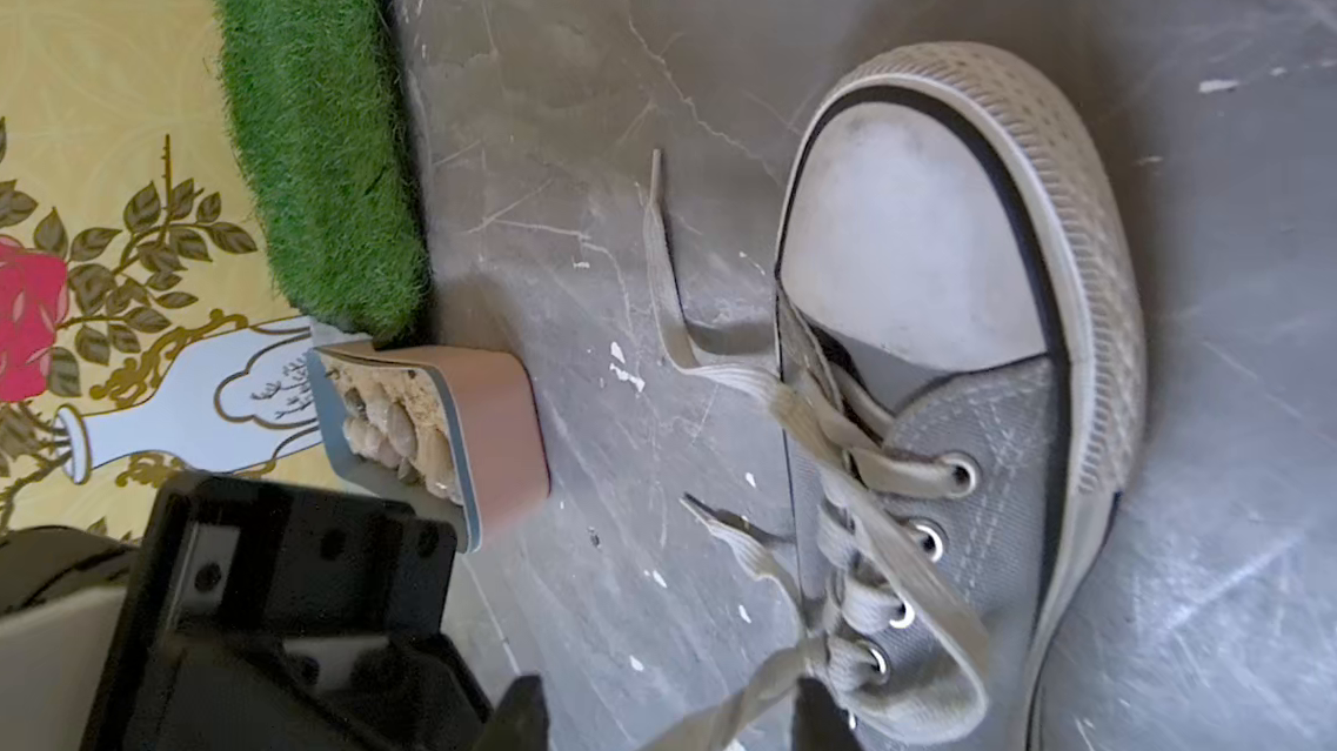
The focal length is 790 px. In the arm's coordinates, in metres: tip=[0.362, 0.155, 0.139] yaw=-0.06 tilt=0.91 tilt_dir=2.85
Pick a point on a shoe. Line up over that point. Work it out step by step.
Shoe: at (983, 434)
Spot straight below the gripper: (1064, 449)
Error right in the image: about -0.012 m
Error up in the image: about 0.001 m
Image right, in the arm's axes = (cos(yaw), sin(yaw)) = (cos(-0.06), sin(-0.06)) = (0.998, -0.060)
Image up, in the arm's axes = (-sin(yaw), cos(yaw)) = (0.060, 0.998)
Move = error right * image right + error up * image up = -0.012 * (0.998, -0.060) + 0.001 * (0.060, 0.998) = (-0.012, 0.002) m
Target = tip + move = (0.362, 0.155) + (-0.012, 0.002) = (0.350, 0.157) m
Distance to move = sqrt((-0.012)^2 + 0.002^2) = 0.012 m
Lined up before moving (within 0.02 m)? 0.012 < 0.02, so yes
